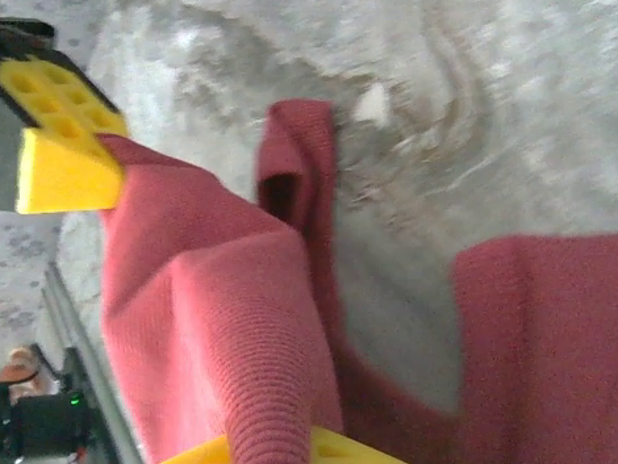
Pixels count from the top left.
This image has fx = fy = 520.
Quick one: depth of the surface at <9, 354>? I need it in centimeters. 74.6 centimeters.
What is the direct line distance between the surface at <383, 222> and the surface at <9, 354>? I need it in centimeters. Best guess: 75.3 centimeters.
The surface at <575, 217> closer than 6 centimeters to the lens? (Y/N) N
